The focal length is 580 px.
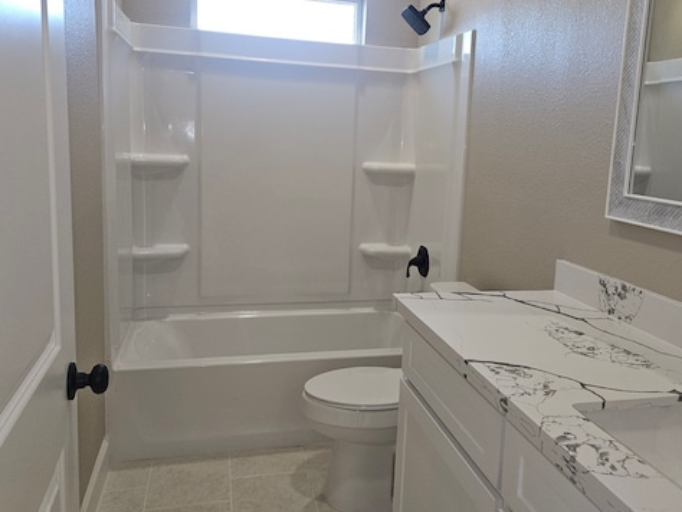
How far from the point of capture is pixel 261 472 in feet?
8.18

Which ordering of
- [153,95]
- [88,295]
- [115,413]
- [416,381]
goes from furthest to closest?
1. [153,95]
2. [115,413]
3. [88,295]
4. [416,381]

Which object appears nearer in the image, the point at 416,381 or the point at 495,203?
the point at 416,381

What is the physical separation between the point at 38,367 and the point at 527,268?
1.60 m

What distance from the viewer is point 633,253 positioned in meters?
1.52

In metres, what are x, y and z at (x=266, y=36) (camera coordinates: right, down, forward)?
(-0.39, -1.16, 3.04)

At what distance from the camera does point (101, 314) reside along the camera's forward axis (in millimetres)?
2364

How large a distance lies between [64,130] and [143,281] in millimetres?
2176

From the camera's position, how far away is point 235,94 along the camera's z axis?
3.07 meters

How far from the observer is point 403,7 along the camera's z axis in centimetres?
322

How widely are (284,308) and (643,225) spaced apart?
7.20 ft

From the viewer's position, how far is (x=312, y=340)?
10.6 feet

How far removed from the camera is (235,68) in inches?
120

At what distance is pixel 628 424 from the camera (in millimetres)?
1075

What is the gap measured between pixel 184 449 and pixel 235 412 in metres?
0.26

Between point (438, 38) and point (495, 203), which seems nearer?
point (495, 203)

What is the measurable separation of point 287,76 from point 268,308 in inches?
50.4

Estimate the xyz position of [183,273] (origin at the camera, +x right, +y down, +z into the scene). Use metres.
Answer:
(-0.84, 0.09, 3.16)

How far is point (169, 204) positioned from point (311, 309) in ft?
3.17

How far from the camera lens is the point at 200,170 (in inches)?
121

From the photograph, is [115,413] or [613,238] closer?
[613,238]

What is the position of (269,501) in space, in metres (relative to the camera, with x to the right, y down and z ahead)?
(-0.27, 0.94, 2.29)

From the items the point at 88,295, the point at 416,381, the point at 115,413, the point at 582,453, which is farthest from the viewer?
the point at 115,413
